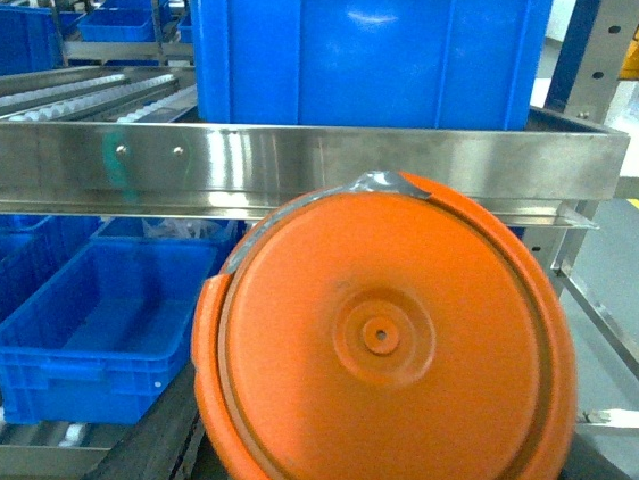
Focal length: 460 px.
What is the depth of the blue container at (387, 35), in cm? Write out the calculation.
Actual size ≈ 31.8 cm
Edges: (193, 35), (542, 35)
Size in the image = 542 - 193 = 349 px
Distance from the camera = focal length × actual size / size in the image = 460 × 31.8 / 349 = 41.9 cm
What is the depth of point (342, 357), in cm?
6.4
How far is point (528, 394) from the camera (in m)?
0.06
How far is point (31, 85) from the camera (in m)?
1.00
